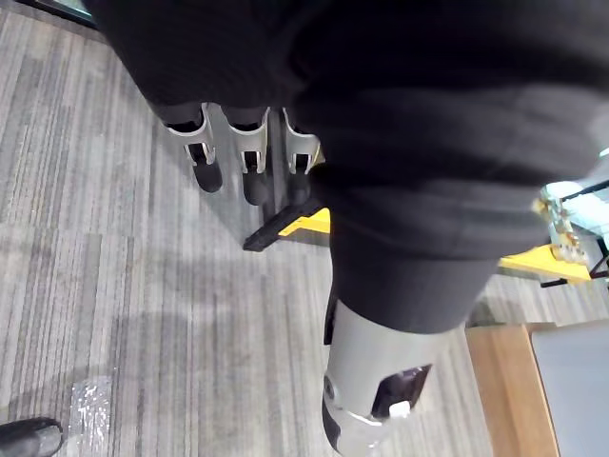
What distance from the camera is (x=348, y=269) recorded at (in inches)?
2.93

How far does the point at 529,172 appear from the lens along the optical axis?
50 millimetres

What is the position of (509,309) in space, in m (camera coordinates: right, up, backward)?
(0.993, -0.361, -1.445)

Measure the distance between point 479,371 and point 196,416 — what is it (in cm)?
109.5

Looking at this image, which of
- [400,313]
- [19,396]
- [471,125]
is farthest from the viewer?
[19,396]

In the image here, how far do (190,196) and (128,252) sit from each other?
0.608 feet

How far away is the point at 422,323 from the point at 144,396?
616 mm

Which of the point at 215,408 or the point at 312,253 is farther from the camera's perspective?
the point at 312,253

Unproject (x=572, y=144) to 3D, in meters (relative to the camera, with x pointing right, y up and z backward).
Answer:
(0.044, 0.016, -0.048)

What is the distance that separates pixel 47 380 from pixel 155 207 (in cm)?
35.6

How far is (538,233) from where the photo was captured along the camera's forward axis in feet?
0.201

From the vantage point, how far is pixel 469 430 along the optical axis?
3.246 feet

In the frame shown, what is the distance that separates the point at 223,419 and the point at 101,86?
77.5 centimetres

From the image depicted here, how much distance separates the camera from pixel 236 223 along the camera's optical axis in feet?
2.399

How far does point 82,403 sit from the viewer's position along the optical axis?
1.557 feet

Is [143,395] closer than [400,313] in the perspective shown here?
No

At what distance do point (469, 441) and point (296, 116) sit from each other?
1274 millimetres

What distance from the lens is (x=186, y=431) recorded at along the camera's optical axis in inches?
21.07

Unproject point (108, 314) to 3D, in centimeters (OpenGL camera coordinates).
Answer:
(-37.5, -14.1, -53.3)

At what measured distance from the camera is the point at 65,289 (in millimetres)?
512

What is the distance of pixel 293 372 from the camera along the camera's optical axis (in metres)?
0.683

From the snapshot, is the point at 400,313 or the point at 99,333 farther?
the point at 99,333

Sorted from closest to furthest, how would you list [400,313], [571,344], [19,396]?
1. [400,313]
2. [19,396]
3. [571,344]
